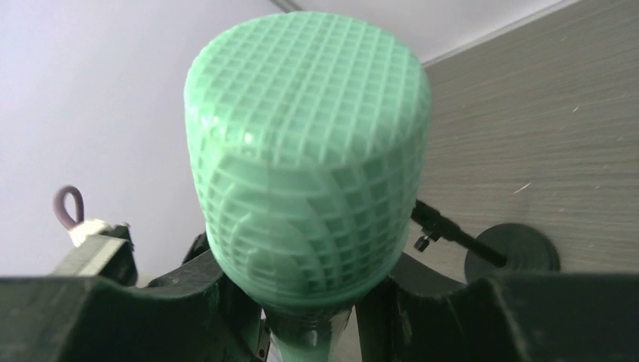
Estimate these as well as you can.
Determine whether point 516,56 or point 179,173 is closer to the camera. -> Should be point 516,56.
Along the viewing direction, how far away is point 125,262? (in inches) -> I'd say 8.0 inches.
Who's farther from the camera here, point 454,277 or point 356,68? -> It's point 454,277.
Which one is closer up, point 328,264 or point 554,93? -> Point 328,264 is closer.
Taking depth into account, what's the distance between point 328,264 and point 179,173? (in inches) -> It's about 28.3 inches.
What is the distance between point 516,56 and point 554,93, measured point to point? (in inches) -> Approximately 5.3 inches.
